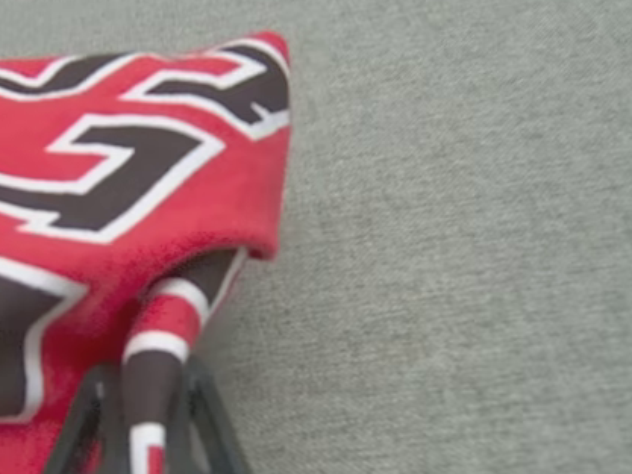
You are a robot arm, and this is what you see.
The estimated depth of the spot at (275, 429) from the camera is 5 inches.
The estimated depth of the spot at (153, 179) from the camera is 4 inches.
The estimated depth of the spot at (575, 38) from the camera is 8 inches.
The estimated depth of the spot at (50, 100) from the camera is 4 inches.
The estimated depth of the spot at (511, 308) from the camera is 6 inches.
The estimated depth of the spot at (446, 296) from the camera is 6 inches.
